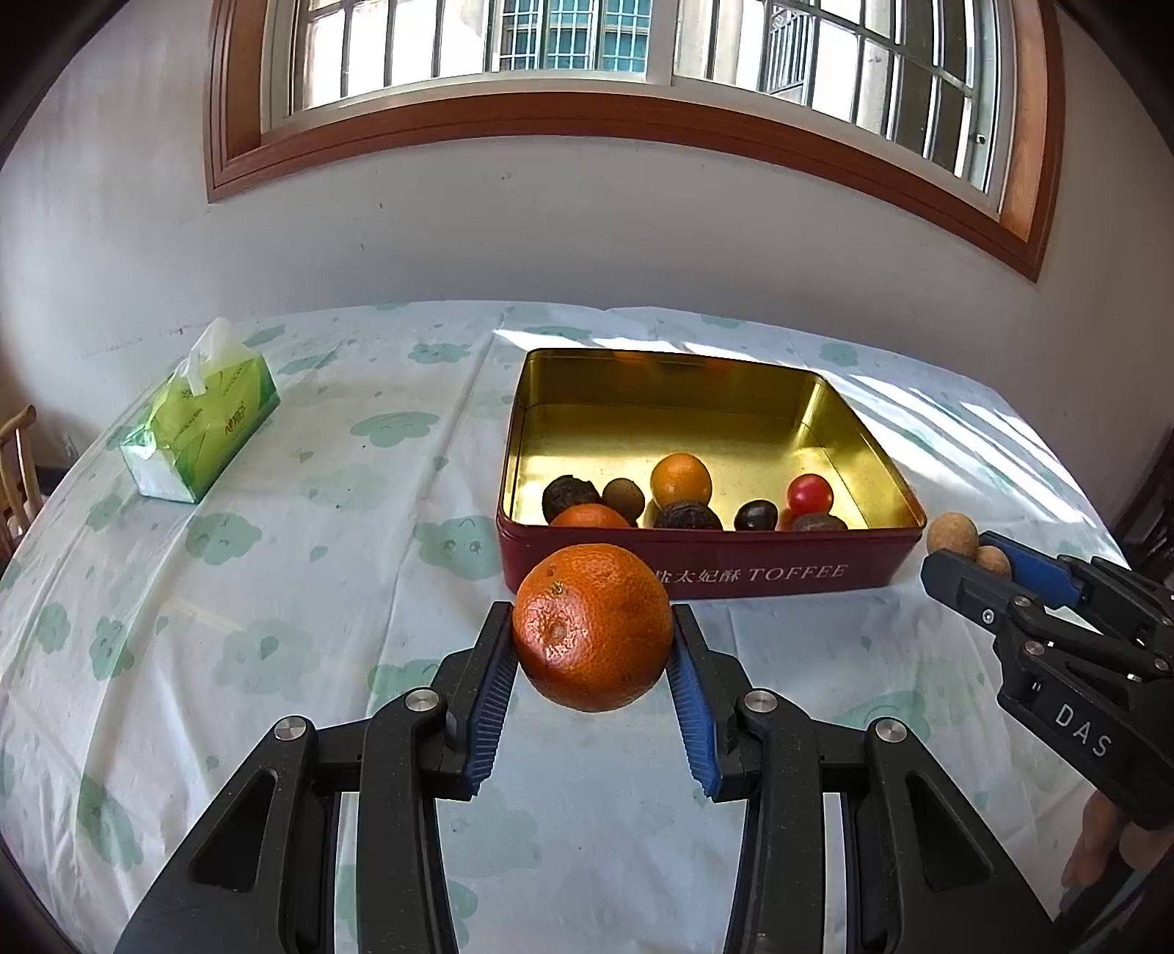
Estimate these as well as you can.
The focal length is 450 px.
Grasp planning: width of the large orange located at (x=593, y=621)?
My estimate is 38 mm.

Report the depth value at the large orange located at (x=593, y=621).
Estimated at 97 mm.

